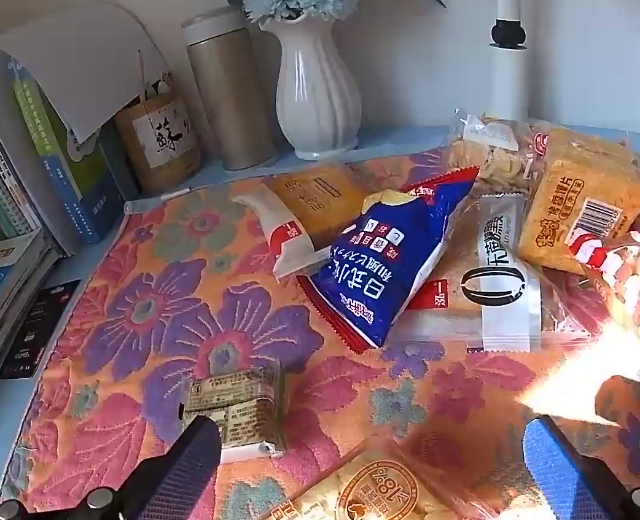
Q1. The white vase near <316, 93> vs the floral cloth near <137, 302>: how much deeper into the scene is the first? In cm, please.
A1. 8.9 centimeters

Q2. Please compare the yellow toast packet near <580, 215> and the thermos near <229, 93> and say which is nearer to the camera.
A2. the yellow toast packet

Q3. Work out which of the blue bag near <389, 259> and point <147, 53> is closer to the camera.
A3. the blue bag near <389, 259>

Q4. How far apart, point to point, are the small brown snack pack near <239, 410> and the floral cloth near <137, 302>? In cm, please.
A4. 16.6 centimeters

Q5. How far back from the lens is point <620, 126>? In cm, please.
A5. 40.5 centimeters

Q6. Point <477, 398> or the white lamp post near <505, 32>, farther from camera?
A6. the white lamp post near <505, 32>

